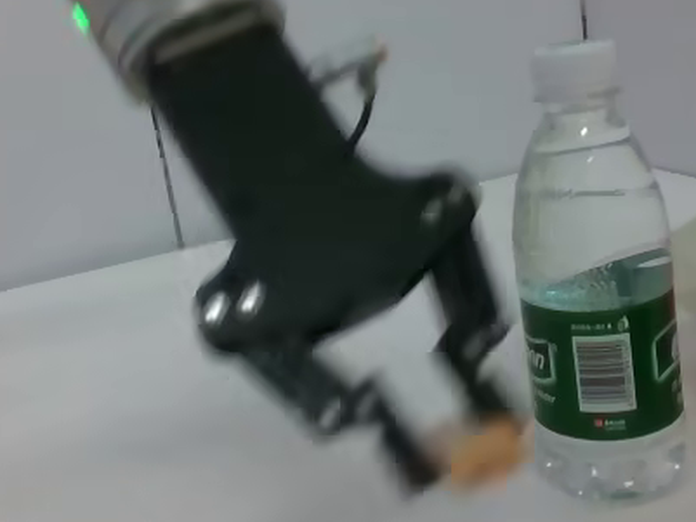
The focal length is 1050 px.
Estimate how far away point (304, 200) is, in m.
0.312
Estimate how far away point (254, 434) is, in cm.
52.3
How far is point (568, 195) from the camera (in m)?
0.393
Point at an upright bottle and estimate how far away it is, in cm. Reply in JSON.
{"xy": [599, 283], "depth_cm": 39.3}
